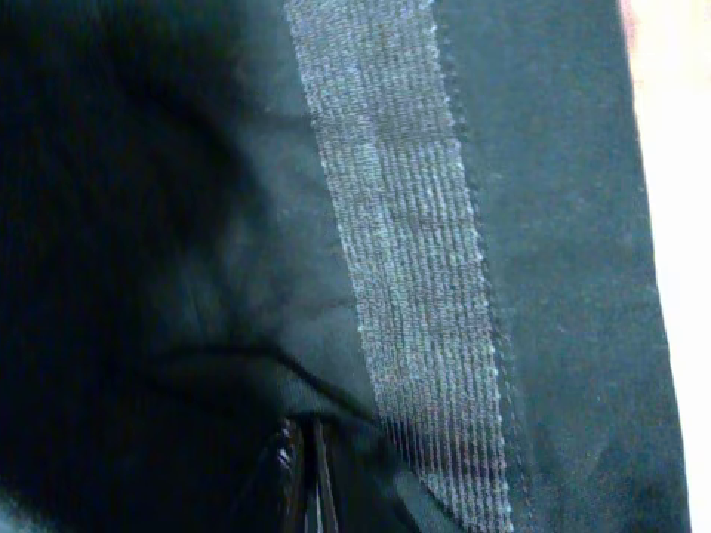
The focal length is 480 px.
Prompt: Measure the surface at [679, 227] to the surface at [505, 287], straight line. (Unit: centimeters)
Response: 3.1 centimeters

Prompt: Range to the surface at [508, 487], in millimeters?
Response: 93 millimeters

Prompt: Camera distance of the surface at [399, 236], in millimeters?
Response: 90 millimeters

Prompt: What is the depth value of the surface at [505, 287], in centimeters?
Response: 8.7 centimeters

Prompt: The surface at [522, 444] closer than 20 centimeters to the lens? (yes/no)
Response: Yes

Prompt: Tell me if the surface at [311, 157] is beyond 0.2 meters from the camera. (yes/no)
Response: No

